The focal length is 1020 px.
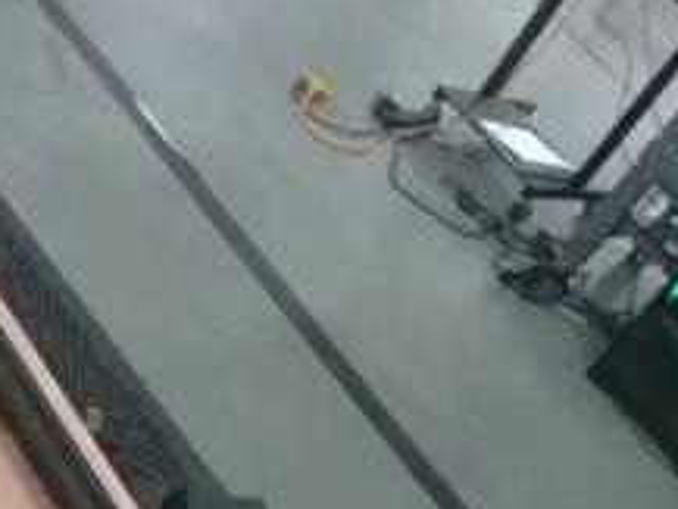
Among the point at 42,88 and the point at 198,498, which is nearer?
the point at 198,498

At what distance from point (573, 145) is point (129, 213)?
199.8 centimetres

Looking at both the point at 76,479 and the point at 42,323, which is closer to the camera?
the point at 76,479

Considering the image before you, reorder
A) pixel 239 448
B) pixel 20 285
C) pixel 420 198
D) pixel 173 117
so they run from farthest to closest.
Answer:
1. pixel 420 198
2. pixel 173 117
3. pixel 239 448
4. pixel 20 285

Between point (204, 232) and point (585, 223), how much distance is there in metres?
1.23

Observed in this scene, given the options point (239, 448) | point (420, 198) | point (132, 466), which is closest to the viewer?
point (132, 466)

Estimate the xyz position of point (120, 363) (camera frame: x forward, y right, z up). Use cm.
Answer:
(103.5, -22.0, -11.3)

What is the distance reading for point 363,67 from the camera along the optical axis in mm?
3582

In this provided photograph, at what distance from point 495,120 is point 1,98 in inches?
68.99

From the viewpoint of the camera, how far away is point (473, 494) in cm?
212.8

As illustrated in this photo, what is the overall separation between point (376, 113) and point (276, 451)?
1671mm

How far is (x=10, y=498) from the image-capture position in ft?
1.76

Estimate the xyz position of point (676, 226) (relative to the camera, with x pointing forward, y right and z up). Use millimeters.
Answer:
(2865, 964, 78)

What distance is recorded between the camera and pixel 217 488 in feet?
3.25

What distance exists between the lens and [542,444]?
239.9 centimetres

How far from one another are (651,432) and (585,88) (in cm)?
191.6

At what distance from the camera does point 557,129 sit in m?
3.77

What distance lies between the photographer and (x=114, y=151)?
243.2cm

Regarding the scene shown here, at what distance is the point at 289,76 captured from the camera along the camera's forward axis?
10.590 feet

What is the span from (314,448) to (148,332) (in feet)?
1.30

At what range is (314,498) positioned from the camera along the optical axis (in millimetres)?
1878

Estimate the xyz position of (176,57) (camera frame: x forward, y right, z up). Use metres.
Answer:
(2.940, -0.450, 0.544)
